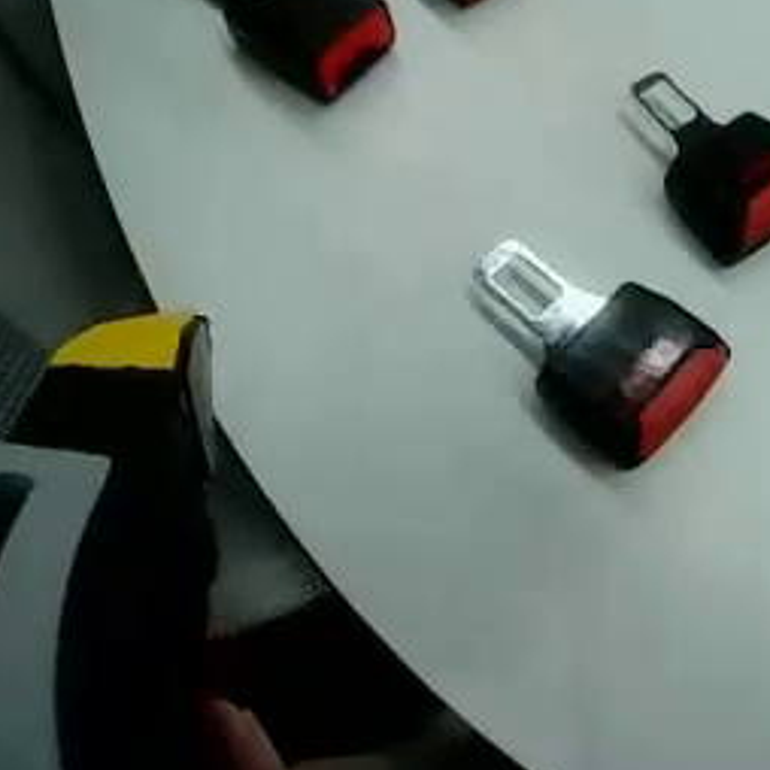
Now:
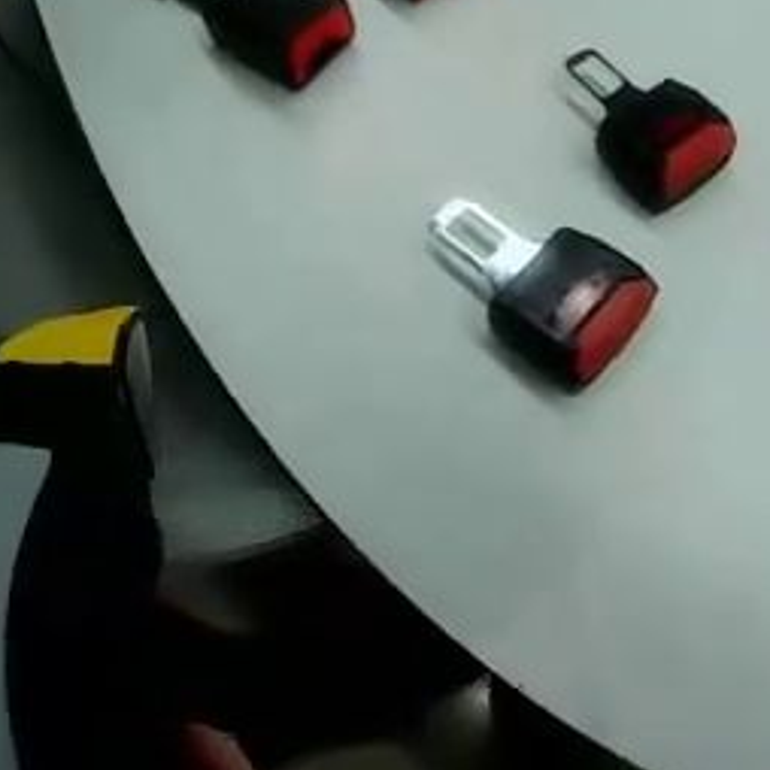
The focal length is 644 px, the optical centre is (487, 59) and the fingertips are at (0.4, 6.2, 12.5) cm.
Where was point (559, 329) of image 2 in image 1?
[621, 405]
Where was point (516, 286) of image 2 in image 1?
[573, 350]
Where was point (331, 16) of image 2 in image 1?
[370, 22]
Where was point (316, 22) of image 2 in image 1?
[353, 28]
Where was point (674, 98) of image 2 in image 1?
[756, 135]
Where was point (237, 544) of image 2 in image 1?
[243, 611]
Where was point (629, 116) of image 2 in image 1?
[705, 154]
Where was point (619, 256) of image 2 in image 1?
[691, 318]
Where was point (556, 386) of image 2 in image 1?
[609, 462]
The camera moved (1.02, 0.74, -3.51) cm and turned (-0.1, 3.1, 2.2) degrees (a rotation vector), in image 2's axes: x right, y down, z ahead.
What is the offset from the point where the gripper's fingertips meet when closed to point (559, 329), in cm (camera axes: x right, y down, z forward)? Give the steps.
In image 1: (621, 405)
Lens distortion: too large to triangulate
Estimated depth ~ 20.9 cm
Right of the camera ~ 2.5 cm
Down from the camera ~ 9.4 cm
From the fingertips = (right, down, depth) - fingertips = (2.5, 9.4, 20.9) - (0.4, 6.2, 12.5) = (2.1, 3.2, 8.4) cm
Between the fingers? no
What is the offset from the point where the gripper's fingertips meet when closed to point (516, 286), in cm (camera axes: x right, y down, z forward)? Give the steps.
In image 1: (573, 350)
Lens distortion: too large to triangulate
Estimated depth ~ 22.5 cm
Right of the camera ~ 1.1 cm
Down from the camera ~ 8.3 cm
From the fingertips = (right, down, depth) - fingertips = (1.1, 8.3, 22.5) - (0.4, 6.2, 12.5) = (0.7, 2.1, 10.0) cm
Between the fingers? no
